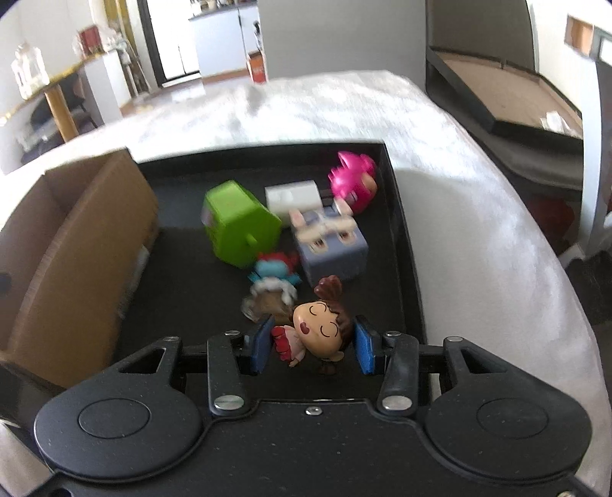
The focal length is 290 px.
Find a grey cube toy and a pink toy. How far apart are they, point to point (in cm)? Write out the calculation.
Grey cube toy: at (330, 242), depth ≈ 17.5 cm
Pink toy: at (354, 183), depth ≈ 22.0 cm
Offset in the image plane ≈ 5.3 cm
Depth offset = 22.0 - 17.5 = 4.5 cm
Total distance = √(offset in the image plane² + depth offset²) = √(5.3² + 4.5²) = 7.0 cm
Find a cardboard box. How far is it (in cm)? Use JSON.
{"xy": [75, 235], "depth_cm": 13.4}
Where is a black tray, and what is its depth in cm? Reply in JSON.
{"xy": [190, 296], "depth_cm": 19.5}
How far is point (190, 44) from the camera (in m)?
2.142
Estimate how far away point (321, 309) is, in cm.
12.2
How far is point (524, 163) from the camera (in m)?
0.310
